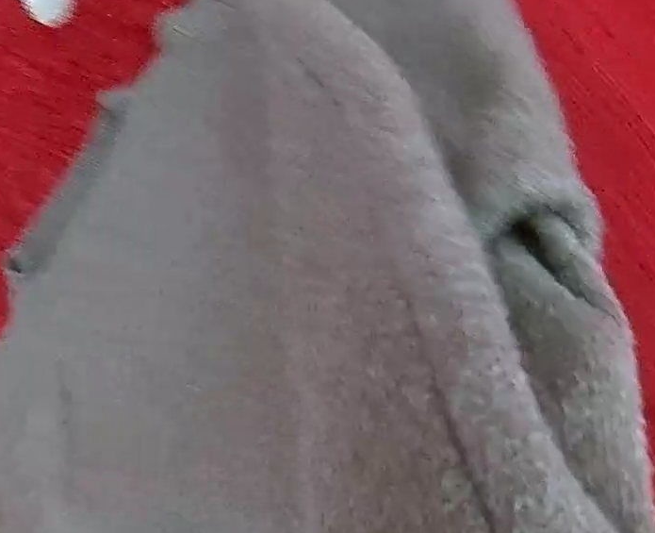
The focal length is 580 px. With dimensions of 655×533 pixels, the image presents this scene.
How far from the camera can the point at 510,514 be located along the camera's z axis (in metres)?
0.085

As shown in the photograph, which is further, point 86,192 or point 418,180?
point 86,192

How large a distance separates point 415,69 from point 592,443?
115 mm

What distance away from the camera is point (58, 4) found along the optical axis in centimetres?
22.6

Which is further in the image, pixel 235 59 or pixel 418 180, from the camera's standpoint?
pixel 235 59

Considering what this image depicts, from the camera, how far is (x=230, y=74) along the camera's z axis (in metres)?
0.231

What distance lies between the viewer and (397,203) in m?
0.135

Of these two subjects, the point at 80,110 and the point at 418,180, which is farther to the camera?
the point at 80,110

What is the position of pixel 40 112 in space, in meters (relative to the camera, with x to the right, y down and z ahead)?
(-0.144, -0.088, 0.267)

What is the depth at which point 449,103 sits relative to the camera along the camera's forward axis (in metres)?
0.153

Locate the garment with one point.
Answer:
[268, 353]

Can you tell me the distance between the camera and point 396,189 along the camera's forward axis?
13.8 centimetres

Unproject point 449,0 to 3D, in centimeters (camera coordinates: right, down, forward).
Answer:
(3.6, -8.4, 16.3)

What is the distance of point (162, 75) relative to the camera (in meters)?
0.258

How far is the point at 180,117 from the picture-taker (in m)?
0.252

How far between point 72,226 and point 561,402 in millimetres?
273

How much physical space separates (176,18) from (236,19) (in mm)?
37

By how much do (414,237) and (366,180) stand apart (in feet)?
0.082
